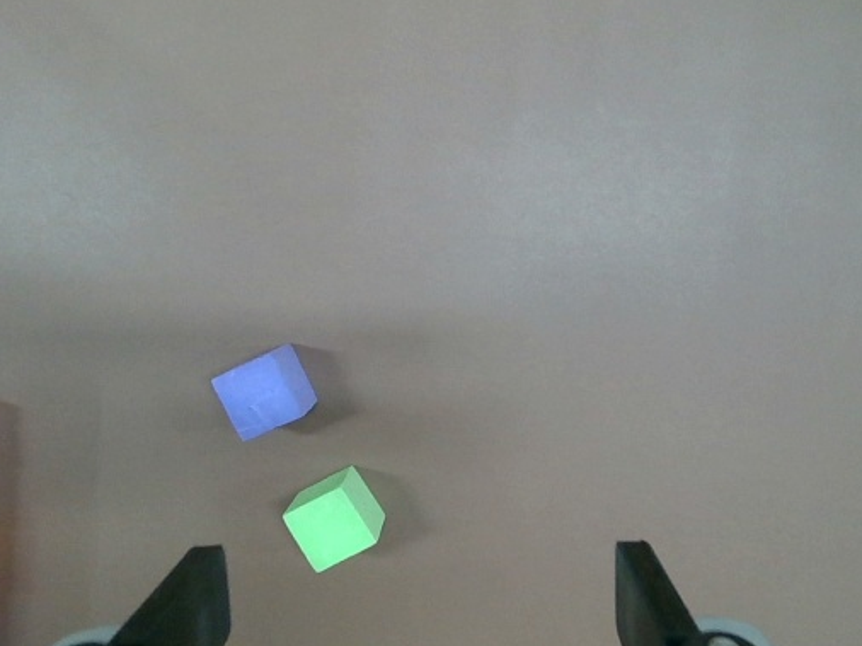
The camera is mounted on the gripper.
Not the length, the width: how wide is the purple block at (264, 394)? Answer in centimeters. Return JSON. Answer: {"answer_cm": 7.2}
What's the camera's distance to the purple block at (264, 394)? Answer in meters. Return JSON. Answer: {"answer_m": 0.553}
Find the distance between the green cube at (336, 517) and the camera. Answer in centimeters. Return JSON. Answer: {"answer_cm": 56.1}
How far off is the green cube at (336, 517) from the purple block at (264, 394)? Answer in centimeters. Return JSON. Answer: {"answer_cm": 12.1}
